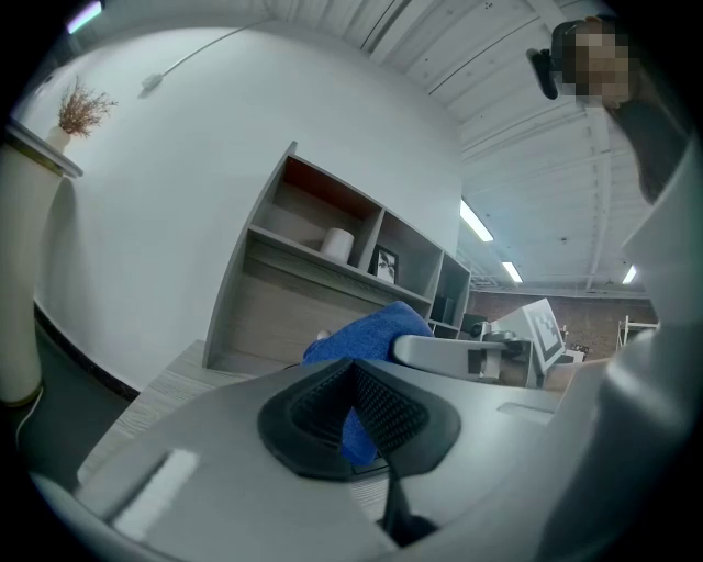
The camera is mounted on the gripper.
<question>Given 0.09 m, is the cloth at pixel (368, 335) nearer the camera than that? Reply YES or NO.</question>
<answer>NO</answer>
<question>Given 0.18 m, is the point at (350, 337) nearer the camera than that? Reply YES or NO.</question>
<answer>YES</answer>
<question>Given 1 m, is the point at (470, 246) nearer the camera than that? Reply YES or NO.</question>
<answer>NO</answer>
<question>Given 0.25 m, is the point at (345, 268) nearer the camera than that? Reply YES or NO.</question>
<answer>NO</answer>
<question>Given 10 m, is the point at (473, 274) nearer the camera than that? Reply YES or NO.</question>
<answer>YES</answer>
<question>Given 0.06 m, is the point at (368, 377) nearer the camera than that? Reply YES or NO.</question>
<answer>NO</answer>
